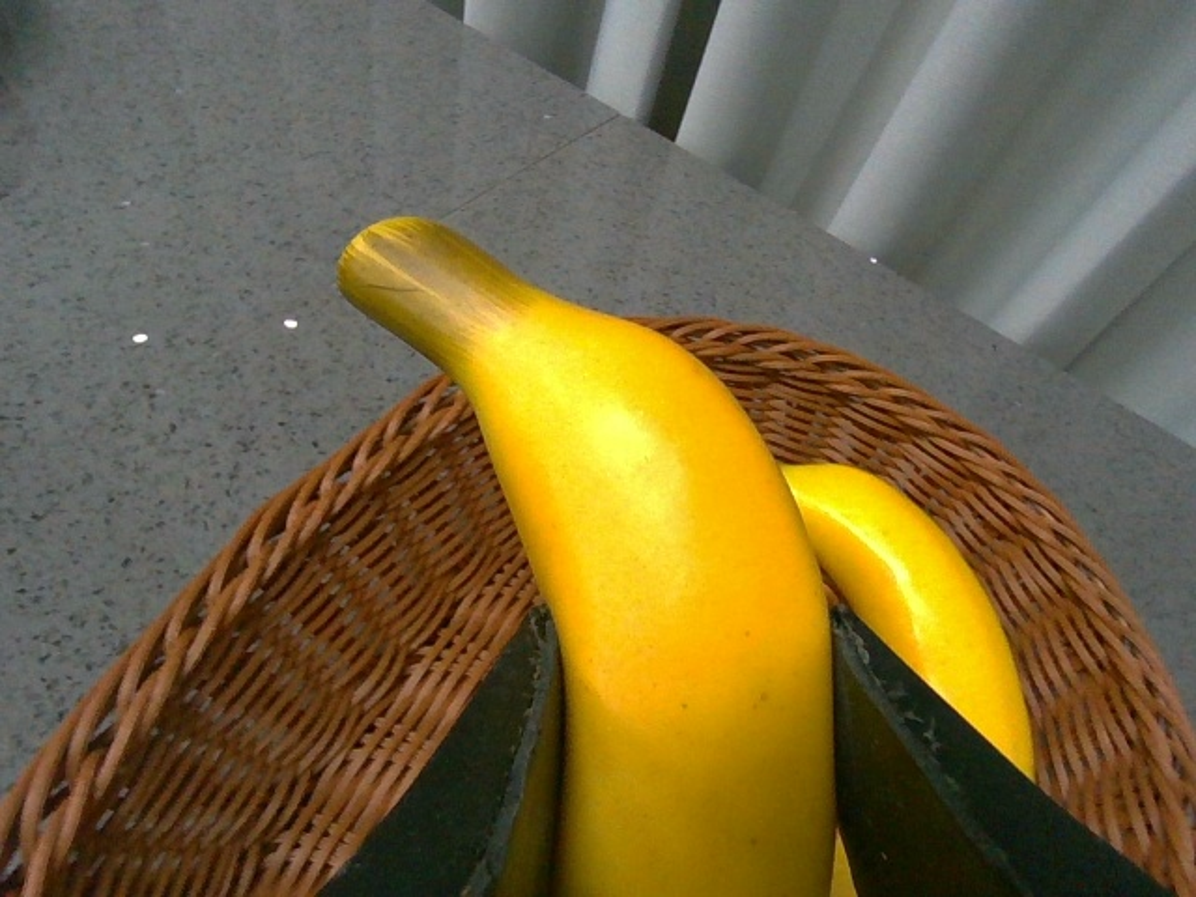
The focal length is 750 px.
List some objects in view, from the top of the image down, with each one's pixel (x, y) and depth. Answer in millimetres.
1. white curtain: [1030, 165], 407 mm
2. brown wicker basket: [251, 739], 187 mm

